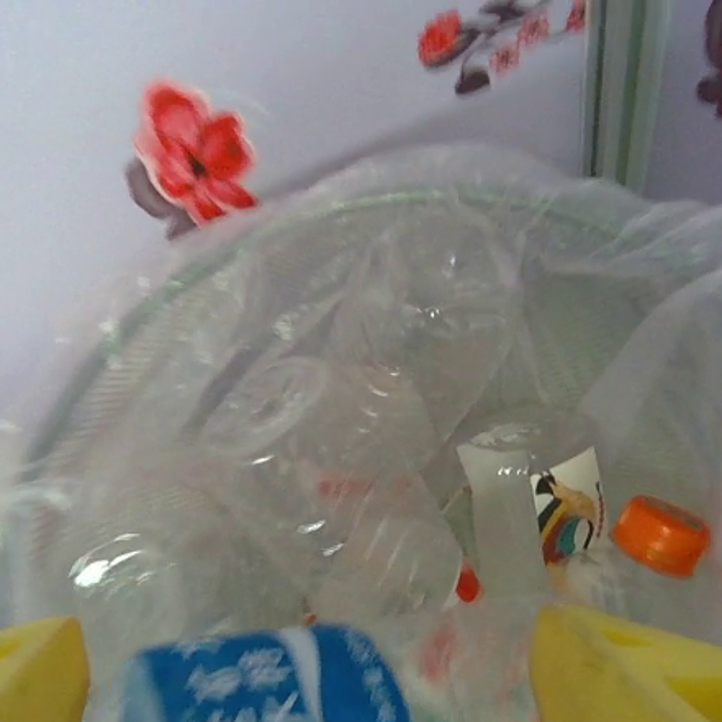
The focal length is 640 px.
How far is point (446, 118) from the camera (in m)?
0.434
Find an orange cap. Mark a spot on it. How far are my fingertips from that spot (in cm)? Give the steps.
Where the fingertips would meet: at (308, 643), depth ≈ 9.3 cm
Orange cap: at (660, 536), depth ≈ 23.7 cm
Forward = object depth − fingertip depth = 23.7 − 9.3 = 14.4 cm
Right of the fingertips ≈ 13.5 cm
Down from the fingertips ≈ 1.7 cm
Total distance = √(forward² + right² + down²) = √(14.4² + 13.5² + 1.7²) = 19.8 cm
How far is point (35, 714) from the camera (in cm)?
7.8
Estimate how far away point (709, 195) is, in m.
0.405
